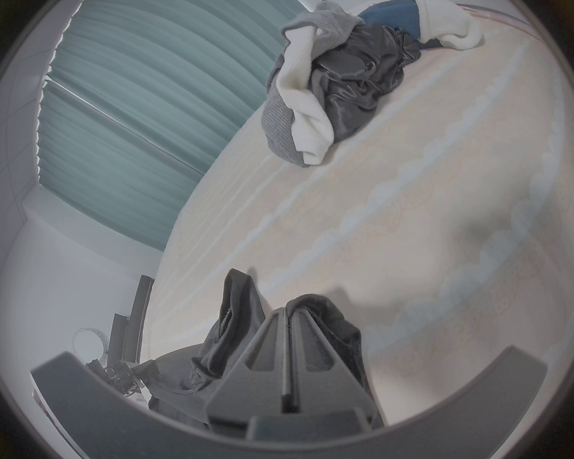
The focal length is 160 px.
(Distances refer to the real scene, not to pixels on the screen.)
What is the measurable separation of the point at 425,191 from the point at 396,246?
1.69 inches

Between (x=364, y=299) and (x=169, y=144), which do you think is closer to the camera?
(x=364, y=299)

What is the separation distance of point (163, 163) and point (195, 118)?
22.02 inches

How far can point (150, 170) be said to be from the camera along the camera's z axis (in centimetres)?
125.5

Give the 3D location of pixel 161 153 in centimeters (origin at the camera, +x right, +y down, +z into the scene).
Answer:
(-117.8, -70.9, 118.1)

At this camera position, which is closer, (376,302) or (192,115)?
(376,302)

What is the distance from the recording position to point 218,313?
0.629 ft

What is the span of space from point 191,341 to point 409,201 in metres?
0.346

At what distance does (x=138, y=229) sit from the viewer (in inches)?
67.76

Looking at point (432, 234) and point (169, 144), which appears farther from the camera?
point (169, 144)

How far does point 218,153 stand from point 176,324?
1450mm

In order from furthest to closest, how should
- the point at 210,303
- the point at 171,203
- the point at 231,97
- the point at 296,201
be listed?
the point at 171,203, the point at 231,97, the point at 210,303, the point at 296,201

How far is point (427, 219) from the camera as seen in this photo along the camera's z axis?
80mm

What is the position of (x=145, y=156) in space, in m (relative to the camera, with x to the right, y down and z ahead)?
(-1.359, -0.703, 1.140)

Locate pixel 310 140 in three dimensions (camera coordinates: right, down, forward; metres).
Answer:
(0.025, -0.093, 0.154)

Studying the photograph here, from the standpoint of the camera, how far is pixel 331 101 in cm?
13.9

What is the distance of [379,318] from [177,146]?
67.95 inches

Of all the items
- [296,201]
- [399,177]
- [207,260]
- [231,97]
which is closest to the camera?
[399,177]

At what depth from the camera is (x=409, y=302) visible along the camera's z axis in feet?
0.232

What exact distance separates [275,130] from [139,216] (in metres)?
2.346

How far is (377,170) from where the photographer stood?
0.391 feet

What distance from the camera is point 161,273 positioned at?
76.1cm

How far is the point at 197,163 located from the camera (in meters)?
1.357
